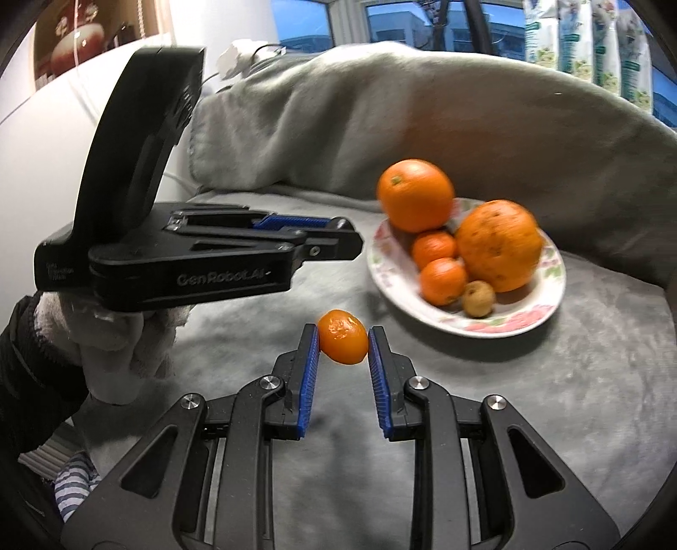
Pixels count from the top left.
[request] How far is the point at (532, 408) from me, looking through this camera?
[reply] 11.8 centimeters
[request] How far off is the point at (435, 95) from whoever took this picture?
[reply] 19.8 centimeters
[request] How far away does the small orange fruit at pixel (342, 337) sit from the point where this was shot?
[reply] 11.4 centimeters
